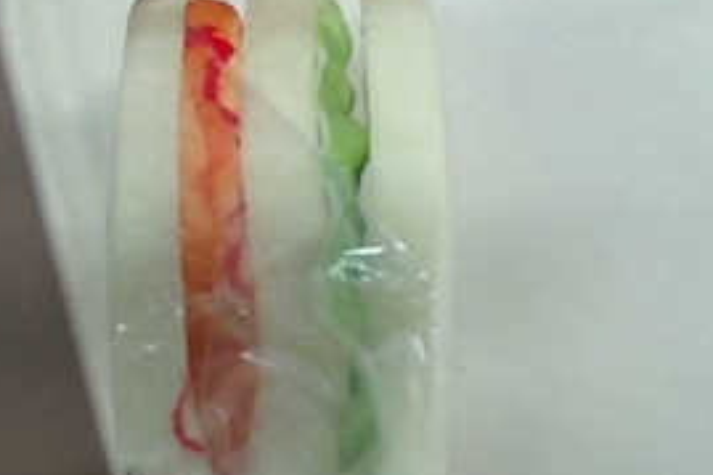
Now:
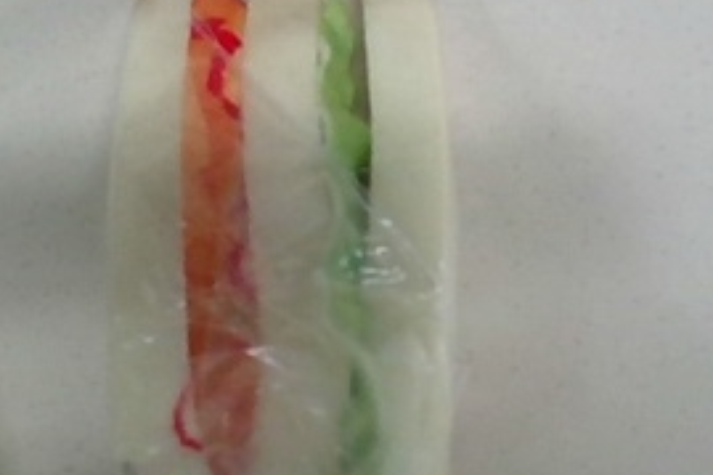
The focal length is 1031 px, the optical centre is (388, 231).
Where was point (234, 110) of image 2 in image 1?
moved
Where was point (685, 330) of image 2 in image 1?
out of view
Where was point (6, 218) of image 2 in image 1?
hidden
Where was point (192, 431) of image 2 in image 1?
moved
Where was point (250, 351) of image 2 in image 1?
moved
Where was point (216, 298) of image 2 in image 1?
moved
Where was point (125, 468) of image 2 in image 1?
moved
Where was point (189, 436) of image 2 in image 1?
moved
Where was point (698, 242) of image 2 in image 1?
out of view
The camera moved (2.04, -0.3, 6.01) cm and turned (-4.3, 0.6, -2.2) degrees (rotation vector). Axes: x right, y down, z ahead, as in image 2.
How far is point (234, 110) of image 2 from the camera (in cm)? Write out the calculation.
In image 1: it moved, so can't triangulate
Estimated depth ≈ 14.4 cm
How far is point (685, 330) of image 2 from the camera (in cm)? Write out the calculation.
In image 1: out of view, so can't triangulate
Estimated depth ≈ 19.3 cm
